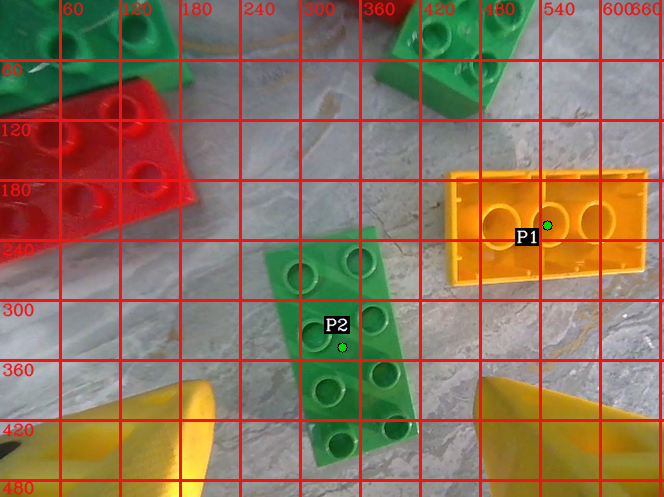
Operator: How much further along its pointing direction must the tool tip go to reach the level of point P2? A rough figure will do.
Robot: Looks like 2 centimetres.
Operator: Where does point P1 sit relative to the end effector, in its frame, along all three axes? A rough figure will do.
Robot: Approximately 6 centimetres to the right, 3 centimetres up and 5 centimetres forward.
